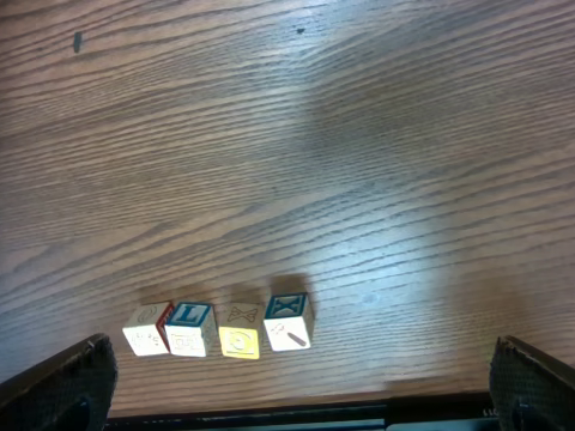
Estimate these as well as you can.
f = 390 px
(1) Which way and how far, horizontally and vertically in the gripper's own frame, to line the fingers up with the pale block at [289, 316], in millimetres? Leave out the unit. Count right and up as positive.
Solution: [-9, -114]
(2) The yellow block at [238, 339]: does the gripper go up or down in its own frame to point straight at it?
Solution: down
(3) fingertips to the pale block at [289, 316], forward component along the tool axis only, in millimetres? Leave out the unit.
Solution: 154
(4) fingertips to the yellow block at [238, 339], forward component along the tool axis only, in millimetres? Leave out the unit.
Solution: 157
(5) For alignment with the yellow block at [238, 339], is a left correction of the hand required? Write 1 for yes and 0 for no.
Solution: 1
